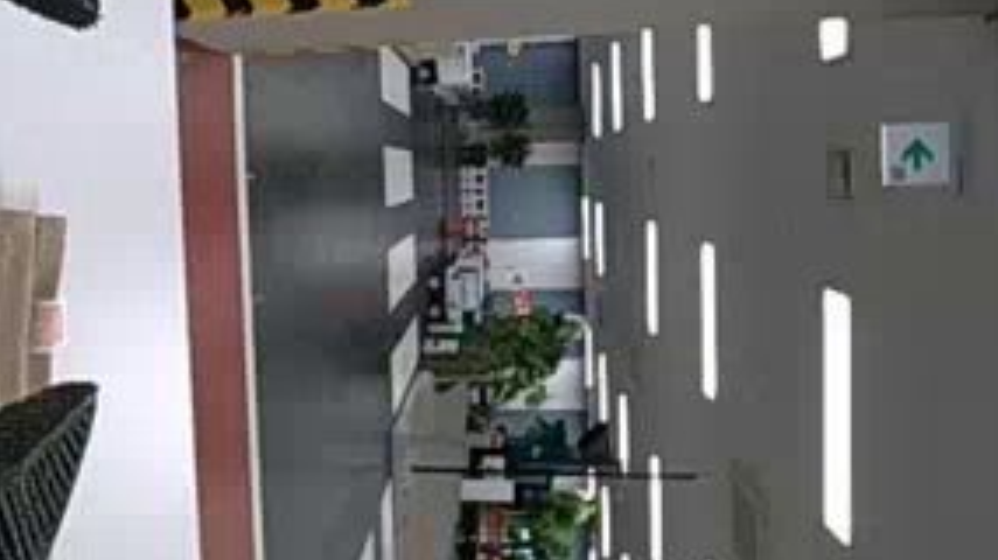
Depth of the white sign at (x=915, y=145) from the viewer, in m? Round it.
2.7m
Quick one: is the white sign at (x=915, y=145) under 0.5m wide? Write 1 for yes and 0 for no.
1
